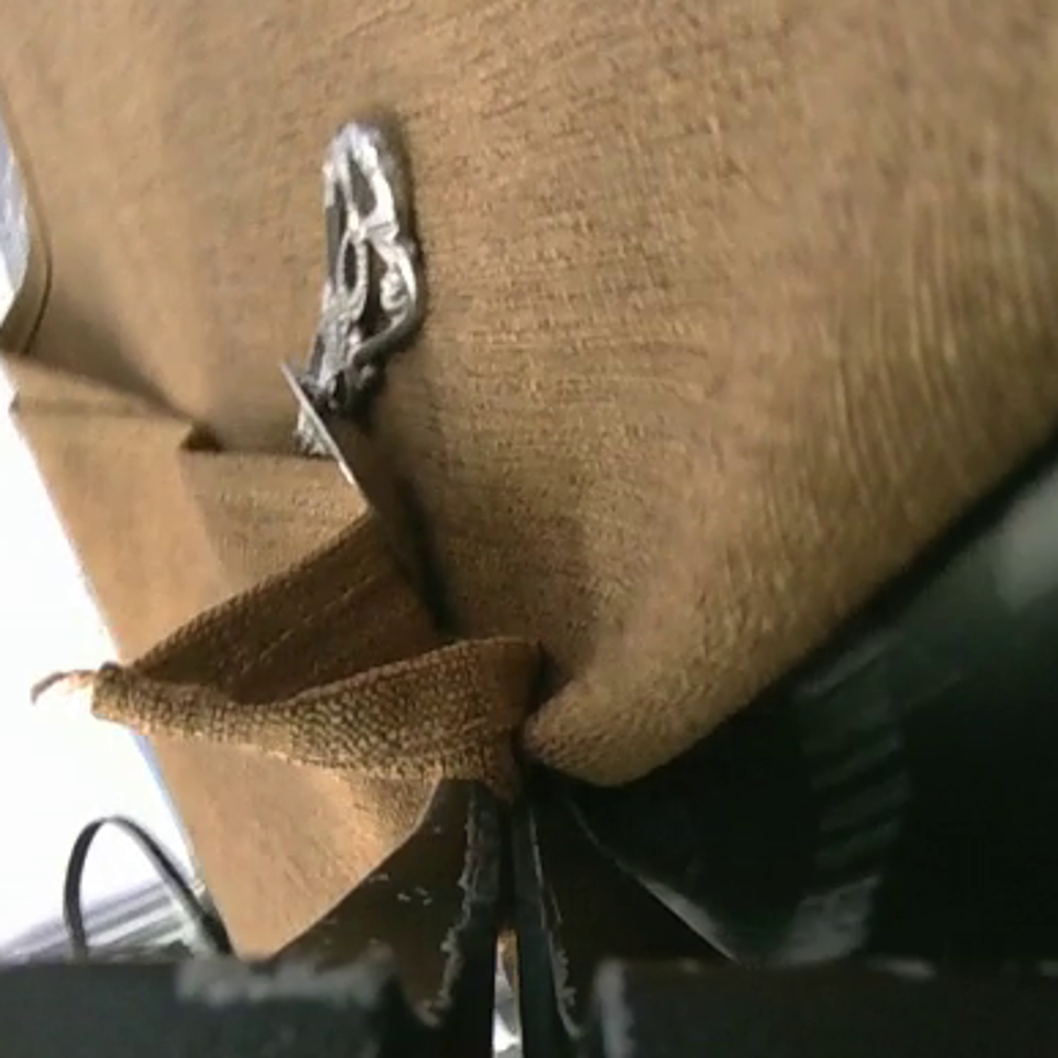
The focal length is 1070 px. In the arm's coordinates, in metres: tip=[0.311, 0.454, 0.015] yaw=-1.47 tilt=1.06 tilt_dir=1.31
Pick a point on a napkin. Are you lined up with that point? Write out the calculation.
Napkin: at (813, 329)
Going straight down, the gripper lands at: (527, 770)
Error right in the picture ~ 0.046 m
Error up in the picture ~ 0.073 m
Picture right, in the arm's axes = (cos(yaw), sin(yaw)) = (cos(-1.47), sin(-1.47)) = (0.101, -0.995)
Picture up, in the arm's axes = (-sin(yaw), cos(yaw)) = (0.995, 0.101)
Move = error right * picture right + error up * picture up = 0.046 * (0.101, -0.995) + 0.073 * (0.995, 0.101) = (0.077, -0.038) m
New position = tip + move = (0.311, 0.454) + (0.077, -0.038) = (0.388, 0.416) m
Length of the move = sqrt(0.077**2 + (-0.038)**2) = 0.086 m
Lined up (within 0.02 m)? 0.086 >= 0.02, so no
